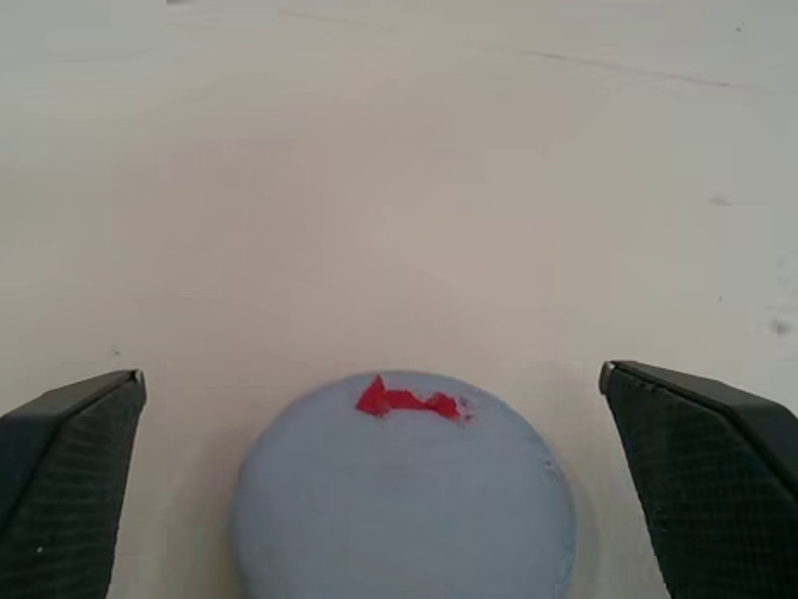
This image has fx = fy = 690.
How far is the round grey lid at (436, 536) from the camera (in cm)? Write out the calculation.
Actual size ≈ 4.5 cm
Edges: (231, 536), (576, 536)
Size in pixels = 576 - 231 = 345 px
Depth = focal length × actual size / size in pixels = 690 × 4.5 / 345 = 9.0 cm
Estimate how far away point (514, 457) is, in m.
0.09
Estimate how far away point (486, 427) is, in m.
0.10
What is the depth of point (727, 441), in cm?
7.1
